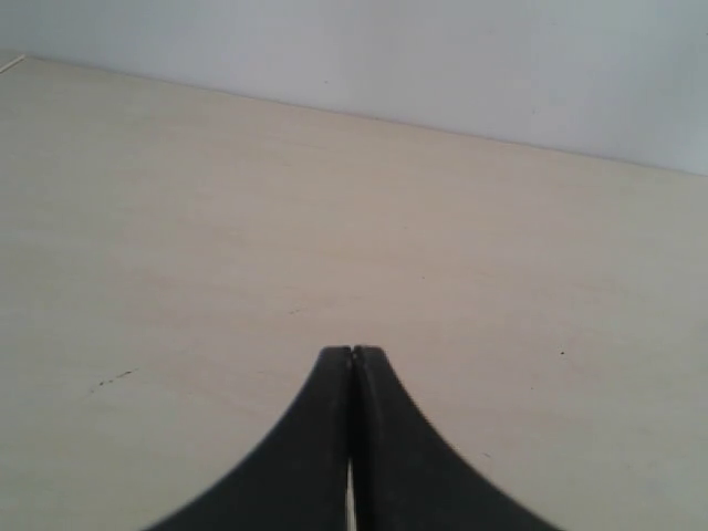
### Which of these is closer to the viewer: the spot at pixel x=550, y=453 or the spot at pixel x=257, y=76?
the spot at pixel x=550, y=453

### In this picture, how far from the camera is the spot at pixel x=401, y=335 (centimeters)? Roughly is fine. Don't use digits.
thirty-seven centimetres

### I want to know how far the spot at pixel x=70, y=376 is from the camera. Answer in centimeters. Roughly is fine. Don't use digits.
thirty centimetres

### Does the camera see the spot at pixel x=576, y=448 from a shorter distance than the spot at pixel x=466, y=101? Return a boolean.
true

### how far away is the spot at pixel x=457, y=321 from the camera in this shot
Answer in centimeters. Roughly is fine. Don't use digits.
thirty-nine centimetres

